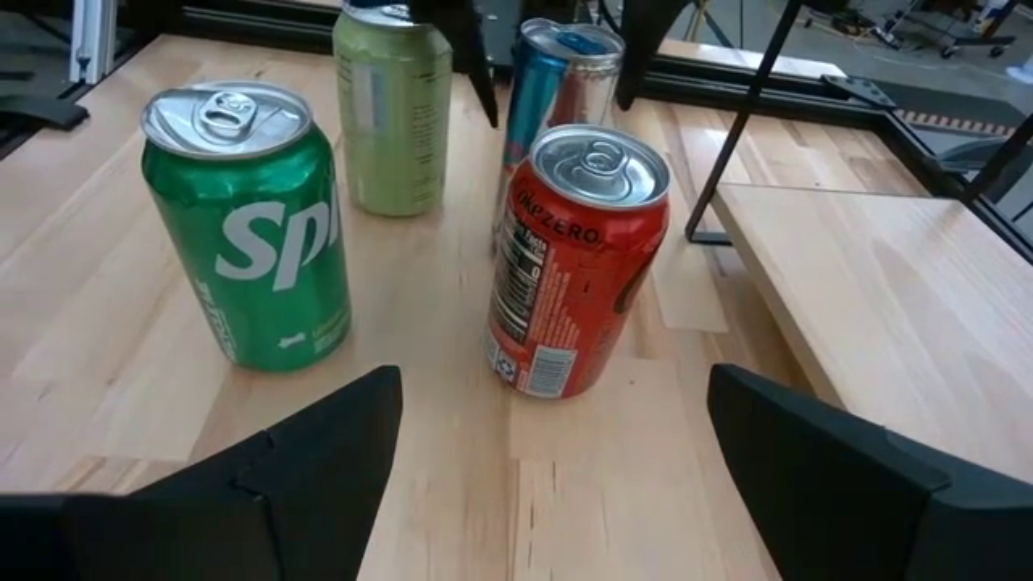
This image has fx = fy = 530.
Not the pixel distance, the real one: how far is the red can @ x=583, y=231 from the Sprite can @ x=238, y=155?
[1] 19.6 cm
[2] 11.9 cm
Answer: 2
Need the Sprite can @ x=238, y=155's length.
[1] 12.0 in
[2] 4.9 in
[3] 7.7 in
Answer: 2
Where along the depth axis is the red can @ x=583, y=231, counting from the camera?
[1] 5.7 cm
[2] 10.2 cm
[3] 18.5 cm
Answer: 3
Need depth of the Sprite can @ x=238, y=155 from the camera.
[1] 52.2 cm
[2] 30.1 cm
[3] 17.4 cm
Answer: 3
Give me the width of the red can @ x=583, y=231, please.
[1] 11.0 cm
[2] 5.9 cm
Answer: 2
